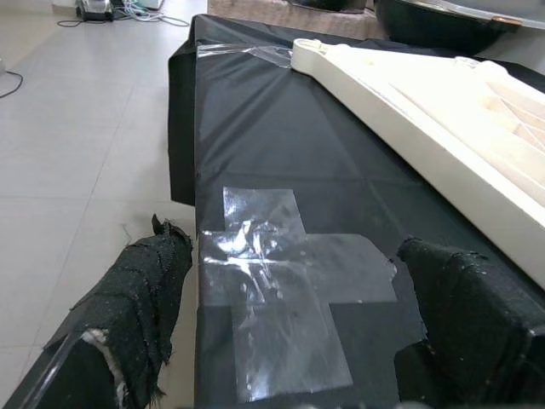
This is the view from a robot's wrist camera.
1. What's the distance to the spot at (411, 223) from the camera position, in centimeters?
about 27.8 centimeters
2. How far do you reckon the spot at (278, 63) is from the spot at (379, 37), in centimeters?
about 56.3 centimeters
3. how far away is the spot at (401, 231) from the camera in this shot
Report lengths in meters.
about 0.268 meters
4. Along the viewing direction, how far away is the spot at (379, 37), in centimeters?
about 94.5 centimeters
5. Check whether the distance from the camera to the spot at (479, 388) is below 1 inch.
no
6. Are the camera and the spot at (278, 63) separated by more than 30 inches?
no
